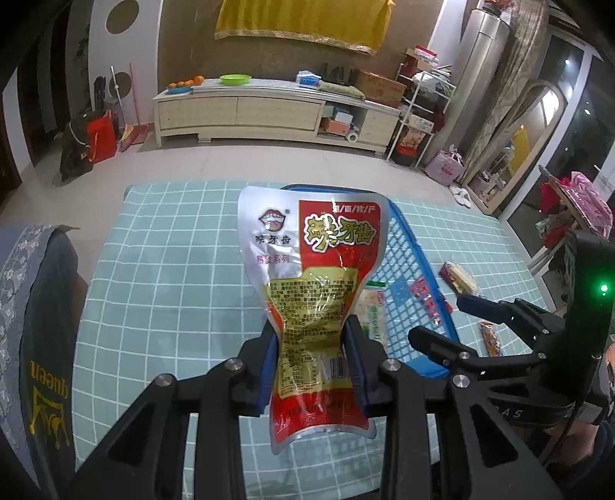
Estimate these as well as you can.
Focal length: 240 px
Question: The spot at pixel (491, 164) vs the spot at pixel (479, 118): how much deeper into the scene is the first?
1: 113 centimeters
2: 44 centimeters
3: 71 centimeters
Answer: 2

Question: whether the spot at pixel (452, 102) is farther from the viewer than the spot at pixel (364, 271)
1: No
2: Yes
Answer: 2

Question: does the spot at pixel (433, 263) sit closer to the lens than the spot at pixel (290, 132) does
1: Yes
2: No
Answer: 1

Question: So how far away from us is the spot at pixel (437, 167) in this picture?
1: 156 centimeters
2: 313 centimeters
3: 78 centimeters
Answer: 1

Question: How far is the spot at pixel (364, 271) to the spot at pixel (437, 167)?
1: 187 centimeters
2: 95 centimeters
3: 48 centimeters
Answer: 1

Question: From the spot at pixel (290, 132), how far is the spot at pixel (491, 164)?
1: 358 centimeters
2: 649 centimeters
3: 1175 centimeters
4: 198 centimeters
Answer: 4

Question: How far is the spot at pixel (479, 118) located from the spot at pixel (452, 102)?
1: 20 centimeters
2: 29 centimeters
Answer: 2

